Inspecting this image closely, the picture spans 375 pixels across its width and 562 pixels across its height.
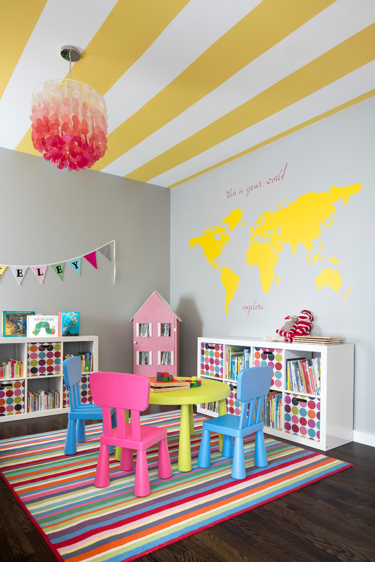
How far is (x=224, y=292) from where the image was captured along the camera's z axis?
4.83 metres

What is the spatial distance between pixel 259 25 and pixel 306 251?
1.97 m

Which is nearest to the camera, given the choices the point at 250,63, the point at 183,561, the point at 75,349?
the point at 183,561

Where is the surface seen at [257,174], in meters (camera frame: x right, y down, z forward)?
(0.76, -1.16, 4.43)

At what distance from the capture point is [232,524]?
6.68 feet

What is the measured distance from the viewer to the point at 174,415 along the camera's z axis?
13.6 feet

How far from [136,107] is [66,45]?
0.89 m

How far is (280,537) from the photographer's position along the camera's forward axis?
1.93 metres

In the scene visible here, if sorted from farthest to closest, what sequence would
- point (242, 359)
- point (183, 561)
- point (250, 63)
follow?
point (242, 359) > point (250, 63) > point (183, 561)

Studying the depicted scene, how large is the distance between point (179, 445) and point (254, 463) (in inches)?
22.2

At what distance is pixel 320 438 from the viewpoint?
124 inches

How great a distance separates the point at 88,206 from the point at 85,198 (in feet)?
0.33

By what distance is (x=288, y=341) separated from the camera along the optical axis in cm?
361

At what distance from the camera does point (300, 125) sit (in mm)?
3871

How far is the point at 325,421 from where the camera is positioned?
123 inches

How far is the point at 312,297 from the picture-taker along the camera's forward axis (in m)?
3.78

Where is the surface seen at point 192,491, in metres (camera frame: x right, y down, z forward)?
(0.03, 1.23, 2.38)

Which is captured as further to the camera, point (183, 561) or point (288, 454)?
point (288, 454)

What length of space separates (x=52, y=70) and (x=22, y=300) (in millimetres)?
2418

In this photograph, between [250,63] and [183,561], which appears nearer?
[183,561]

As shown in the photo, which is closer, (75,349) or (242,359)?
(242,359)

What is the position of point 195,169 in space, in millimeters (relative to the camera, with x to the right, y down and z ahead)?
(103, -1391, 5062)

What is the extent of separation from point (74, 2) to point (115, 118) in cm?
139
